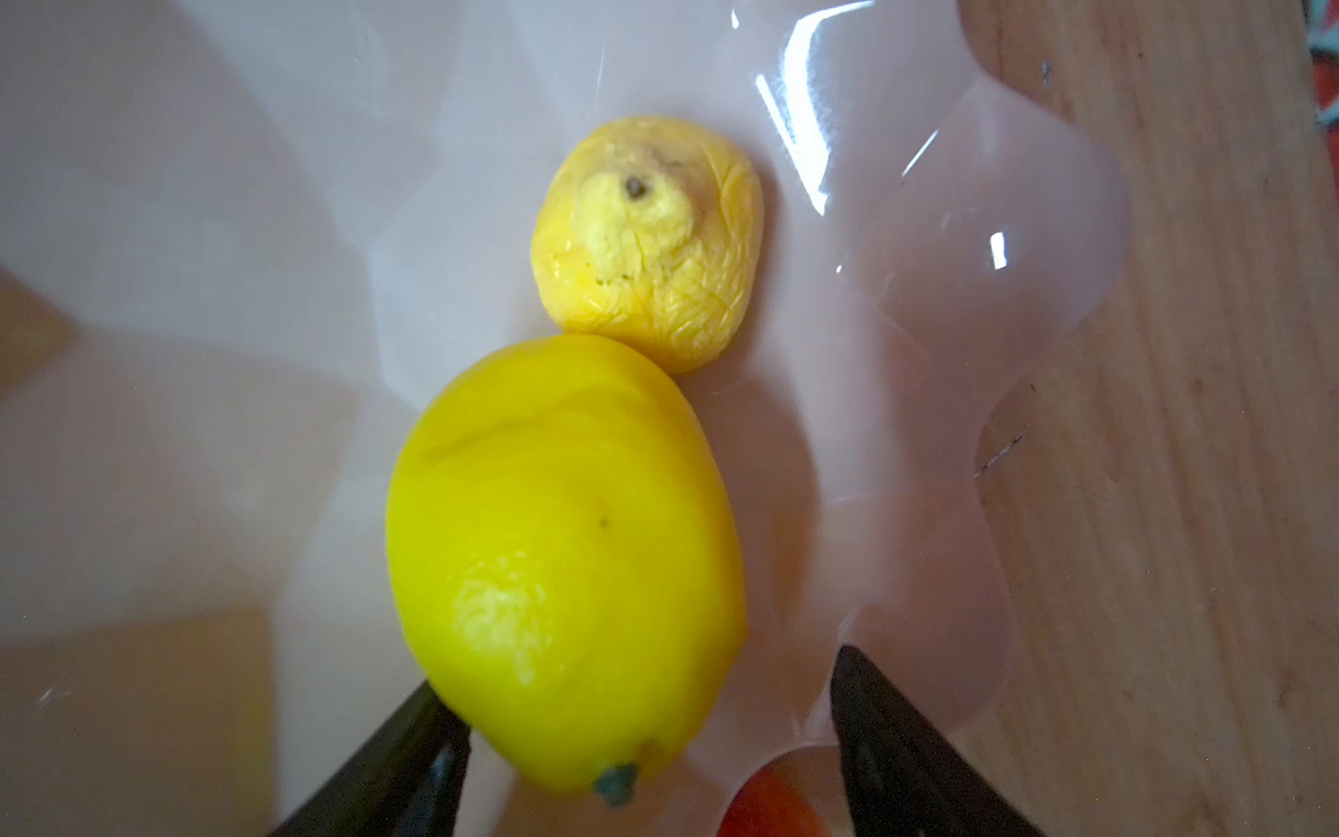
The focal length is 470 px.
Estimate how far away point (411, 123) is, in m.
0.120
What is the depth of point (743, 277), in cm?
11.5
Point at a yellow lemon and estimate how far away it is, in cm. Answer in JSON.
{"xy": [648, 231], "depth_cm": 10.2}
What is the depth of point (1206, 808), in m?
0.210
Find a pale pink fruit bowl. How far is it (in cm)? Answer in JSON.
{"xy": [276, 176], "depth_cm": 11.7}
